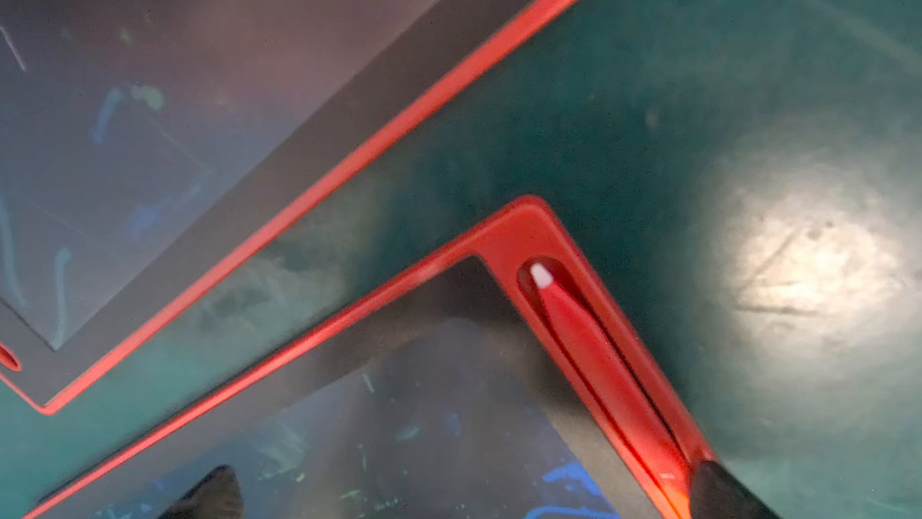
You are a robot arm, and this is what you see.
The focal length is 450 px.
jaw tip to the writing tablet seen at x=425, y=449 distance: 0.017 m
